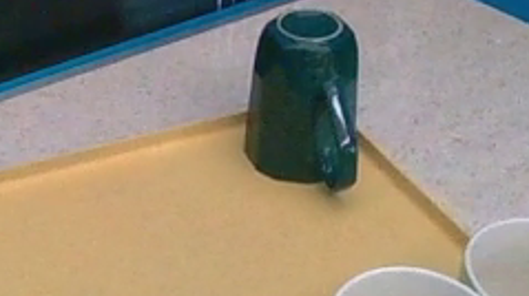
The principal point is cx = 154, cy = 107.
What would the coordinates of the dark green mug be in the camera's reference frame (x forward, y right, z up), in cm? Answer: (62.2, 10.4, -2.4)
